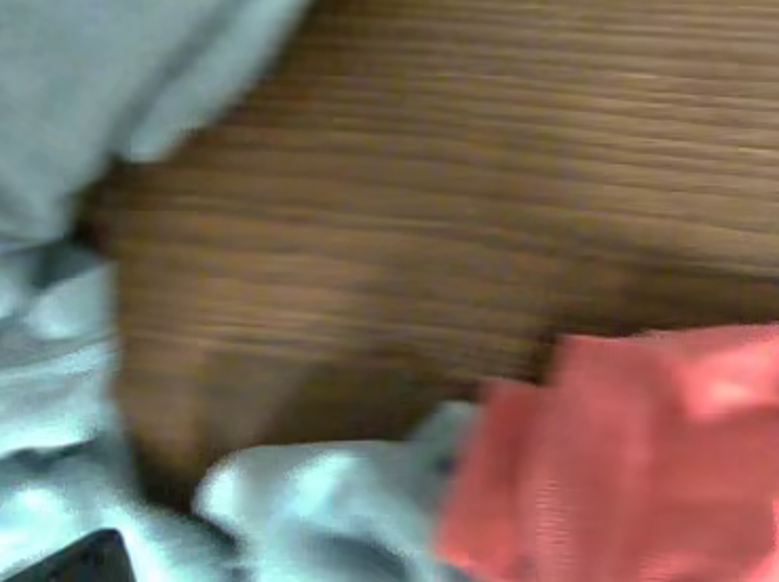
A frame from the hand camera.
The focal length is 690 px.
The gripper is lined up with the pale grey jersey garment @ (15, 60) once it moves 10 centimetres left and 6 centimetres up.
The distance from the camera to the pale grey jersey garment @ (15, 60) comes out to 15 centimetres.
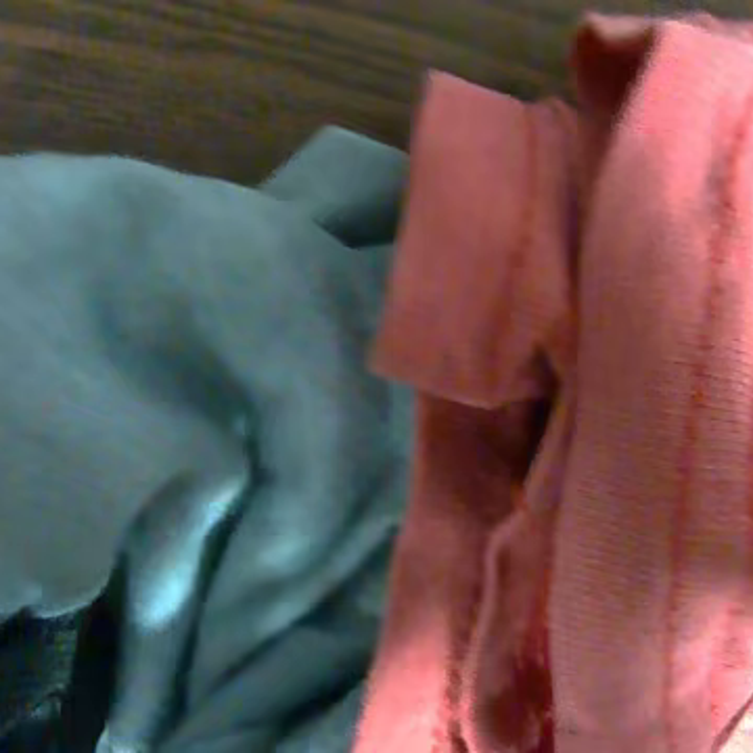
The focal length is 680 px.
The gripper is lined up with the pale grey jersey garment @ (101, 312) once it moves 4 centimetres left and 5 centimetres up.
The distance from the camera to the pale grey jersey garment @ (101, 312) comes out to 7 centimetres.
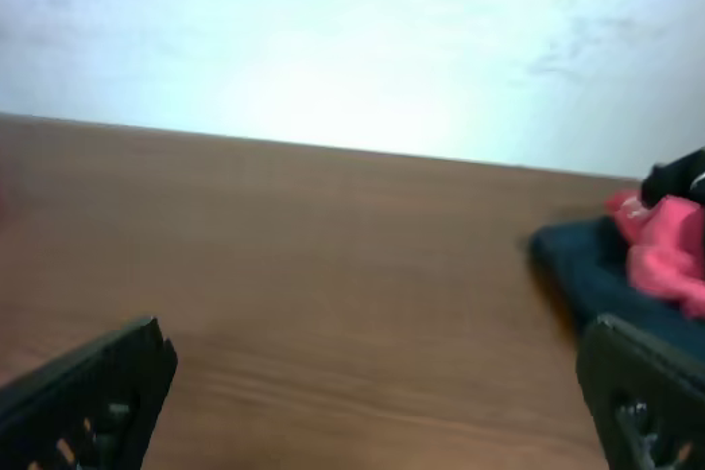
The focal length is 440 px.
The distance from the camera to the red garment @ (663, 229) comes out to 33 centimetres.
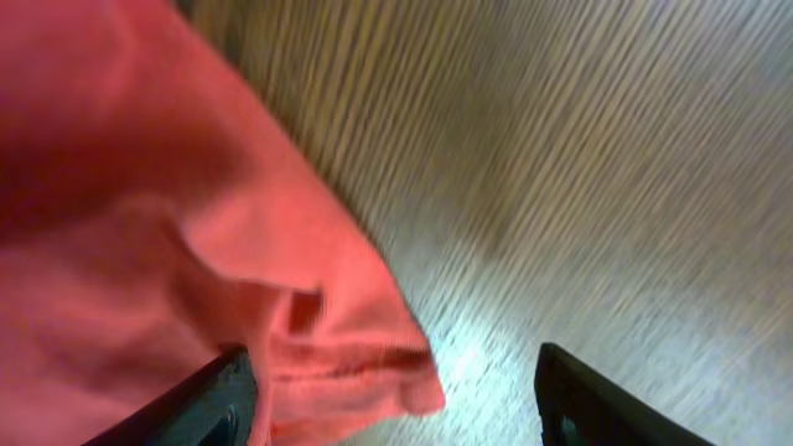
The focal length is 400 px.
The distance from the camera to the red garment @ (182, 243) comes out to 10 centimetres.
